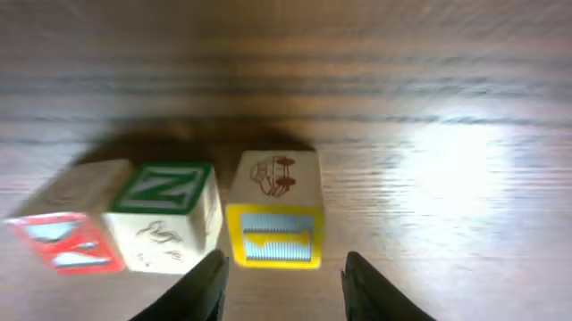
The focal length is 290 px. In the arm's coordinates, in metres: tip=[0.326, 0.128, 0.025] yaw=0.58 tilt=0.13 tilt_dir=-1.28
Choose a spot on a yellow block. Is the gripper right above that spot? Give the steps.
Yellow block: at (273, 209)
Going straight down, the gripper lands at: (283, 260)
Offset right in the image: about -0.003 m
Offset up in the image: about 0.021 m
Image right, in the arm's axes = (cos(yaw), sin(yaw)) = (cos(0.58), sin(0.58)) = (0.836, 0.548)
Image up, in the arm's axes = (-sin(yaw), cos(yaw)) = (-0.548, 0.836)
Move = offset right * image right + offset up * image up = -0.003 * (0.836, 0.548) + 0.021 * (-0.548, 0.836) = (-0.014, 0.016) m
Goal = tip + move = (0.326, 0.128) + (-0.014, 0.016) = (0.312, 0.144) m
Length of the move = sqrt((-0.014)^2 + 0.016^2) = 0.021 m
Lined up (within 0.02 m)? 0.021 >= 0.02, so no
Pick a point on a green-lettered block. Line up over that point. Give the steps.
Green-lettered block: at (171, 214)
Going straight down, the gripper lands at: (283, 260)
Offset right in the image: about -0.035 m
Offset up in the image: about 0.017 m
Image right, in the arm's axes = (cos(yaw), sin(yaw)) = (cos(0.58), sin(0.58)) = (0.836, 0.548)
Image up, in the arm's axes = (-sin(yaw), cos(yaw)) = (-0.548, 0.836)
Move = offset right * image right + offset up * image up = -0.035 * (0.836, 0.548) + 0.017 * (-0.548, 0.836) = (-0.039, -0.005) m
Goal = tip + move = (0.326, 0.128) + (-0.039, -0.005) = (0.287, 0.123) m
Length of the move = sqrt((-0.039)^2 + (-0.005)^2) = 0.039 m
Lined up already (within 0.02 m)? 0.039 >= 0.02, so no
